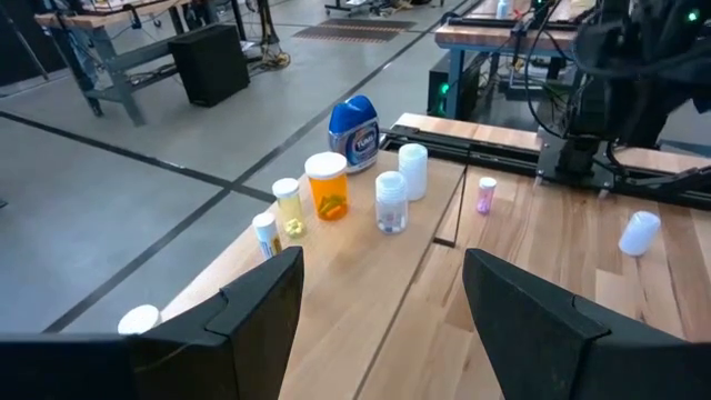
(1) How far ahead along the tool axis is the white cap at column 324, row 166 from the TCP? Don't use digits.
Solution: Two hundred seventy-nine millimetres
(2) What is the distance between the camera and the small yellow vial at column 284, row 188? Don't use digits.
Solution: Three hundred sixty-eight millimetres
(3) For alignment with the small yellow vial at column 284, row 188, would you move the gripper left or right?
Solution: Left
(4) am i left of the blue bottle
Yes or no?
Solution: No
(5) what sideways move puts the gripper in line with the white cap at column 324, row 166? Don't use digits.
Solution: Left forty-six millimetres
